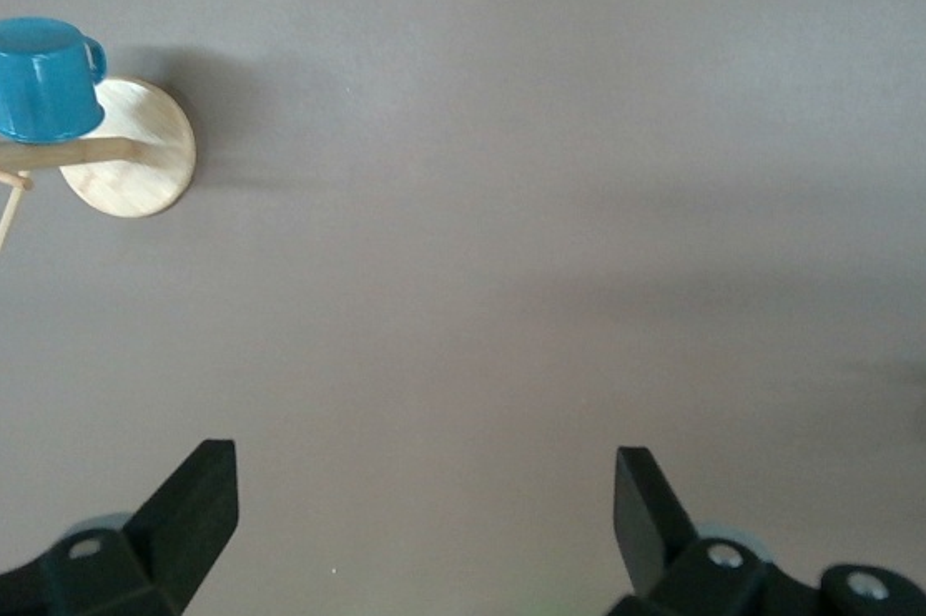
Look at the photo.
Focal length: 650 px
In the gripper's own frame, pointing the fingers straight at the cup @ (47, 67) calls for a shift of 11.0 inches to the left and 6.1 inches up.
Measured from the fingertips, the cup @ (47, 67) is 17.0 inches away.
